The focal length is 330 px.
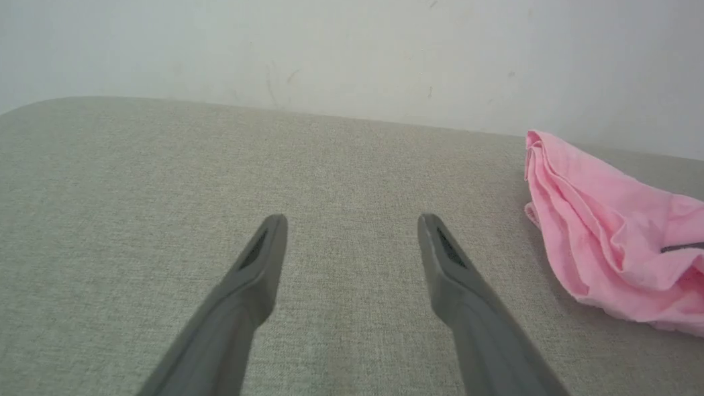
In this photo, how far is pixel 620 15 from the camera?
474 millimetres

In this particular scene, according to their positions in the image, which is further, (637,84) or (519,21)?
(637,84)

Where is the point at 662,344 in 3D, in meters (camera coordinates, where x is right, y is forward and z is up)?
(0.182, 0.177, -0.086)

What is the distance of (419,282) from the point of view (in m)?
0.20

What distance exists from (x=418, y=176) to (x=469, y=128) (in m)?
0.36

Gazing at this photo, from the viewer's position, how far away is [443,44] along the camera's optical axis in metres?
0.51

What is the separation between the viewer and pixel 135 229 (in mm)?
216

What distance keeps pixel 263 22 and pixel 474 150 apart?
370 mm

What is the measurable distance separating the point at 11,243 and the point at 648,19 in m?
0.79

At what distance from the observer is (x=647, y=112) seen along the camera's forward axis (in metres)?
0.57

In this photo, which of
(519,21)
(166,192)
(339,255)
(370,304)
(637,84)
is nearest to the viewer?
(370,304)

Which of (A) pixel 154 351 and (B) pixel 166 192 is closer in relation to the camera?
(A) pixel 154 351

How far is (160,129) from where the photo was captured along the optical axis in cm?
33.2

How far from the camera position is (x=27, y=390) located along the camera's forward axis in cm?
14.1

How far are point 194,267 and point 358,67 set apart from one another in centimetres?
43.9

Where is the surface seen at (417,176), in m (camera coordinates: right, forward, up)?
(0.058, 0.292, 0.019)

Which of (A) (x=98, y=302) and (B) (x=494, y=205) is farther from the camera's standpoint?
(B) (x=494, y=205)

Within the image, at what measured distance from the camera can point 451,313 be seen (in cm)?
7.9

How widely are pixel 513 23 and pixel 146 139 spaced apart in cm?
52.0

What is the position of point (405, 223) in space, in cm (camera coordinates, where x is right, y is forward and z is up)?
(3.8, 23.8, -1.8)

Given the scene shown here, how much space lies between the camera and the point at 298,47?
0.52m

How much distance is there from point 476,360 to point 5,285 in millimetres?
243

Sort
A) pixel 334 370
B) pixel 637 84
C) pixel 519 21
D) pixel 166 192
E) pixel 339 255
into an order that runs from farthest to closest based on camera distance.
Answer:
pixel 637 84
pixel 519 21
pixel 166 192
pixel 339 255
pixel 334 370
